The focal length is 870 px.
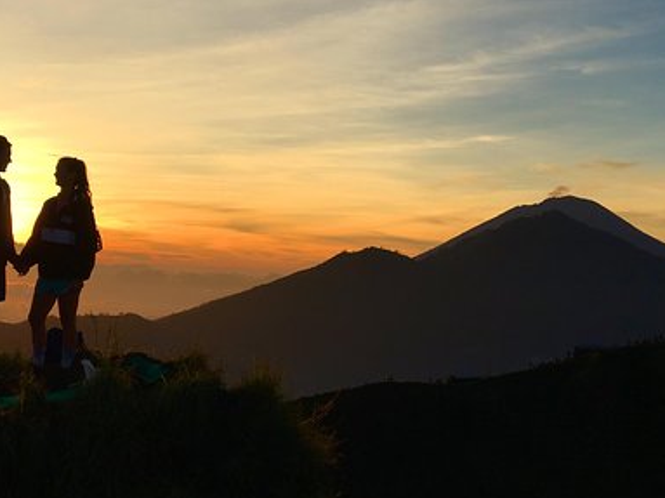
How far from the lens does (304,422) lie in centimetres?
694

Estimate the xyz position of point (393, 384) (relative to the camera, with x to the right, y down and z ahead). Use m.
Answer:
(1.15, 2.58, 16.51)

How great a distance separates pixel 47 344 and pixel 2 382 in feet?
1.89

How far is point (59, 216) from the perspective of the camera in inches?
336

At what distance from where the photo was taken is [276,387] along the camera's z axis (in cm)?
699

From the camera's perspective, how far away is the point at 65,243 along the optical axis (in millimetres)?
8542

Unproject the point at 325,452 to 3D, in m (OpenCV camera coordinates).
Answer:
(-0.05, 1.59, 6.72)

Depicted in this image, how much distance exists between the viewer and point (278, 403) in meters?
6.87

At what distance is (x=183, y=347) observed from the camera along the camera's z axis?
8980mm

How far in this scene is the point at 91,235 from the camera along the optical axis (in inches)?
344

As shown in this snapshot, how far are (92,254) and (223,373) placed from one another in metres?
2.40

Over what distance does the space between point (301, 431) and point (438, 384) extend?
10.1 m

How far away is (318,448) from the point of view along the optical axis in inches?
262

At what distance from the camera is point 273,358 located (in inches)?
295

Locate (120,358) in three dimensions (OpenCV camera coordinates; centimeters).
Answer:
(-190, 98, 766)
